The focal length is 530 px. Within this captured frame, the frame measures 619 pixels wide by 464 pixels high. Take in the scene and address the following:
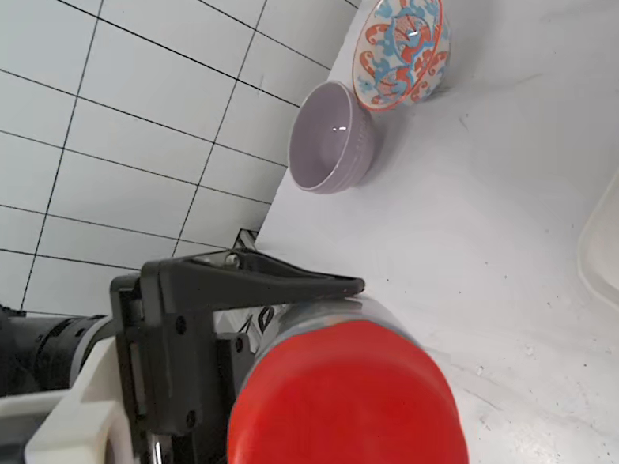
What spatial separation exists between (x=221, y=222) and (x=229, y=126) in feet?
0.446

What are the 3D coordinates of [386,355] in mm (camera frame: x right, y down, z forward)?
(20, 30, 135)

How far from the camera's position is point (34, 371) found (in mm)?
263

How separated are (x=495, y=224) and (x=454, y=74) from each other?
0.158 metres

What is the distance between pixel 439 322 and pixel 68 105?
47.0 cm

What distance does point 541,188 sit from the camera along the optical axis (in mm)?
428

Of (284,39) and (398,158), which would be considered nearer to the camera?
(398,158)

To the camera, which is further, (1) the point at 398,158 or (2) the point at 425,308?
(1) the point at 398,158

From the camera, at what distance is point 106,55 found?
2.102ft

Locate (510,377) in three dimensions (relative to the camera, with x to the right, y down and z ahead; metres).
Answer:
(0.167, 0.113, 0.415)

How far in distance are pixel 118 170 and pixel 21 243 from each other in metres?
0.142

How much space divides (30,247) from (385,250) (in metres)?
0.442

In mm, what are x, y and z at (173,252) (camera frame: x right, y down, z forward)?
(-190, 32, 788)

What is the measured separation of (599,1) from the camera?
420mm

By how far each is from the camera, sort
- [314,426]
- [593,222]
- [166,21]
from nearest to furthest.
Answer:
1. [314,426]
2. [593,222]
3. [166,21]

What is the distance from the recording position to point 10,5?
0.584m

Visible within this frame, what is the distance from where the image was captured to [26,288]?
71.9cm

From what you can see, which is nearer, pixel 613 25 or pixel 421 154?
pixel 613 25

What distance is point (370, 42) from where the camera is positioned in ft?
1.918

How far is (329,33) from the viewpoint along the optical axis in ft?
2.432

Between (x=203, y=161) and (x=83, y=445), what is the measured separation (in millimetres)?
614

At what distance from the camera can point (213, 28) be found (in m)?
0.677

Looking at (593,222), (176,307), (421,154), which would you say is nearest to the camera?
(176,307)
